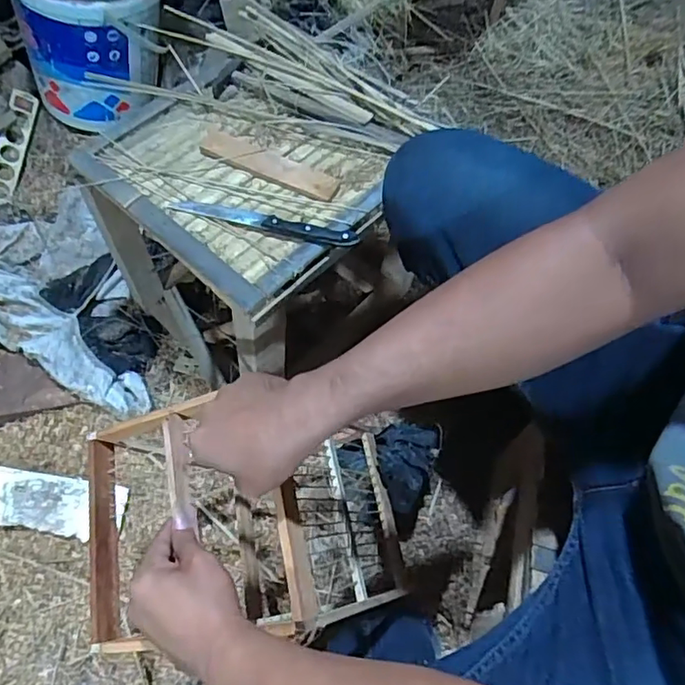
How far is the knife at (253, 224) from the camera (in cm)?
64.4
